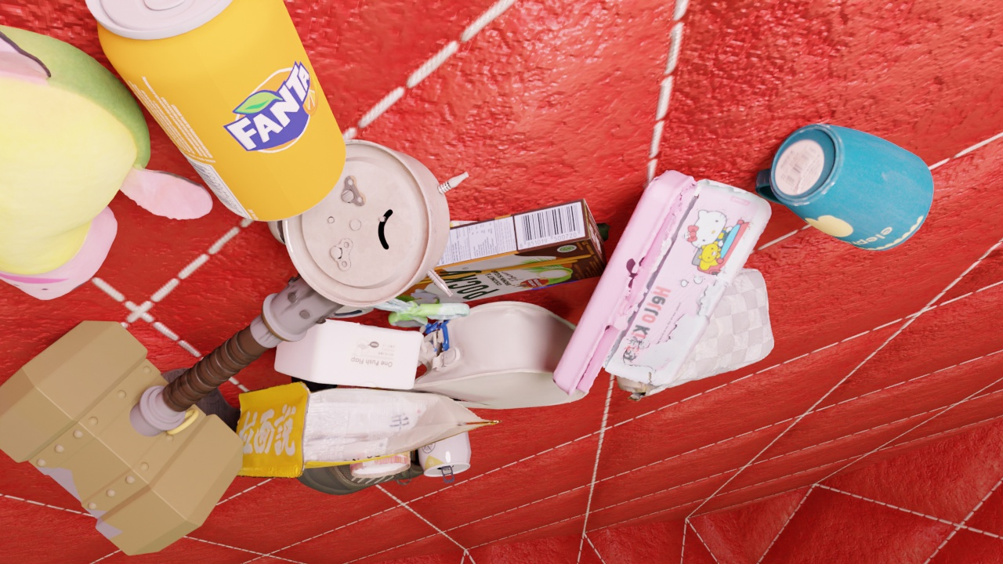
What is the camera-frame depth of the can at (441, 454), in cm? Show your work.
Opposite edges: (418, 462), (470, 443)
Real span across the view ≈ 6.9 cm
Span in the image = √((470 − 418)² + (462 − 443)²) = 55 px
Focal length ≈ 720 px
Depth = focal length × real span ÷ span in the image = 720 × 6.9 ÷ 55 = 90.3 cm
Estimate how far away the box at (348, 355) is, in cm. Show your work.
Opposite edges: (276, 347), (418, 365)
Real span across the view ≈ 12.9 cm
Span in the image = √((418 − 276)² + (365 − 347)²) = 143 px
Depth = focal length × real span ÷ span in the image = 720 × 12.9 ÷ 143 = 65.0 cm
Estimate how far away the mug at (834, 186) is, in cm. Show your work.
Opposite edges: (776, 150), (922, 224)
Real span across the view ≈ 12.9 cm
Span in the image = √((922 − 776)² + (224 − 150)²) = 164 px
Depth = focal length × real span ÷ span in the image = 720 × 12.9 ÷ 164 = 56.6 cm
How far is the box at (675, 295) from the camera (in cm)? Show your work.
Opposite edges: (680, 172), (569, 393)
Real span across the view ≈ 20.9 cm
Span in the image = √((680 − 569)² + (393 − 172)²) = 247 px
Depth = focal length × real span ÷ span in the image = 720 × 20.9 ÷ 247 = 60.9 cm
